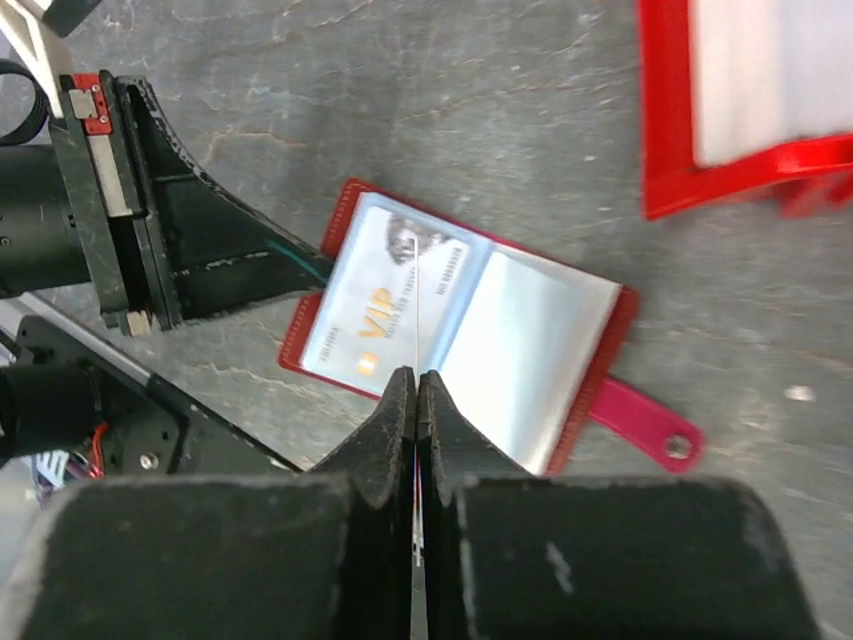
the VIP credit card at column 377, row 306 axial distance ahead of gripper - 93 millimetres
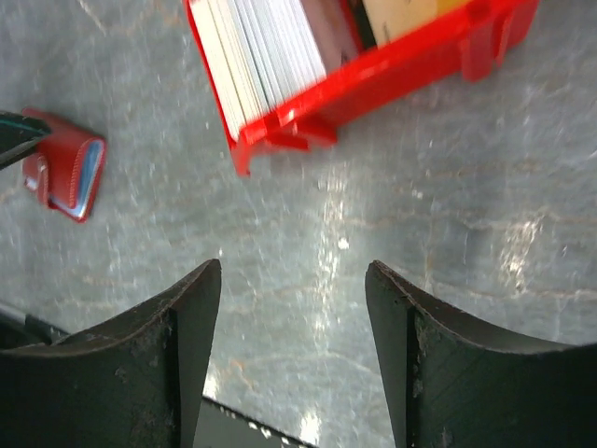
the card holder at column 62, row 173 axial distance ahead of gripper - 161 millimetres
